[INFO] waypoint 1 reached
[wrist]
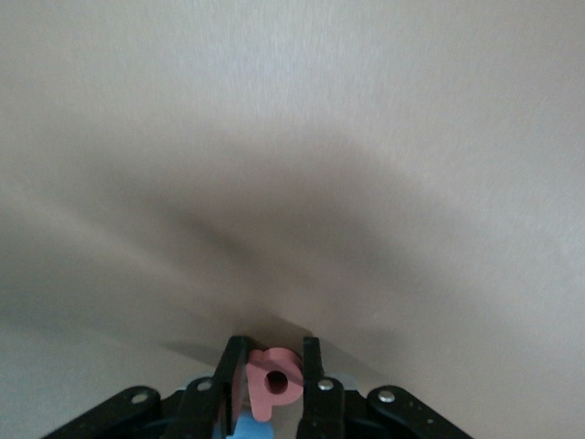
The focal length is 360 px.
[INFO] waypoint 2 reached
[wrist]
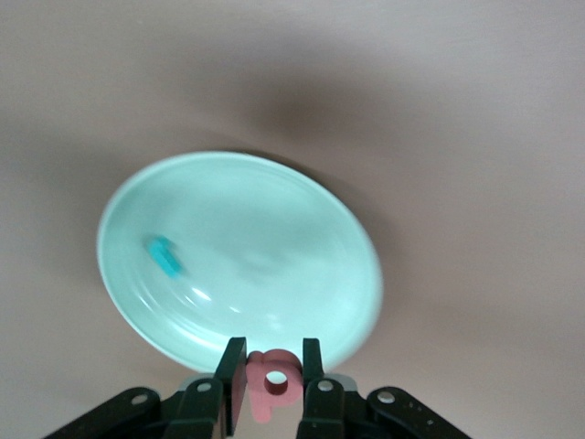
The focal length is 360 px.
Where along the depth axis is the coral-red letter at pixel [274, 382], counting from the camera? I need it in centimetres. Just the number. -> 15.7
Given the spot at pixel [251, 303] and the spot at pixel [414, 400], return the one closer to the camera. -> spot at pixel [414, 400]
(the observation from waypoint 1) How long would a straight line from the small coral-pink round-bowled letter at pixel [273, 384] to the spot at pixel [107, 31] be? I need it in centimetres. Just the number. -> 15.2
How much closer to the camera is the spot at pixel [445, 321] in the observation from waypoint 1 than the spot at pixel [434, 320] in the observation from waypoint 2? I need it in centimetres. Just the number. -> 12.3
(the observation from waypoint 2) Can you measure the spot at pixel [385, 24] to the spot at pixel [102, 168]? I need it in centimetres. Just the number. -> 20.3
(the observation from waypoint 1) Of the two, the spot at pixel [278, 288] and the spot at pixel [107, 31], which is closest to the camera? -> spot at pixel [107, 31]
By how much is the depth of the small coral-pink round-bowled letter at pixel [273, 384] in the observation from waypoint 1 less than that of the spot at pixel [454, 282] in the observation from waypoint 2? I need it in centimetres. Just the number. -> 10.3
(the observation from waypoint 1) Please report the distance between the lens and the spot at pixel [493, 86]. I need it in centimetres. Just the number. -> 13.0
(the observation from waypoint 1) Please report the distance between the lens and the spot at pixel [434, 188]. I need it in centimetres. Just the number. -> 14.0
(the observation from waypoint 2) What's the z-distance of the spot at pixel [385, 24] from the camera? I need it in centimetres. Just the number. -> 18.6
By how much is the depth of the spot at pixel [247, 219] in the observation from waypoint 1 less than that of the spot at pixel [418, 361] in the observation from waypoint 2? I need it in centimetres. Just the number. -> 16.2
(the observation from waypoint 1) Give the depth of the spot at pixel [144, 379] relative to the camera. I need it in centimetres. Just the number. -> 16.1
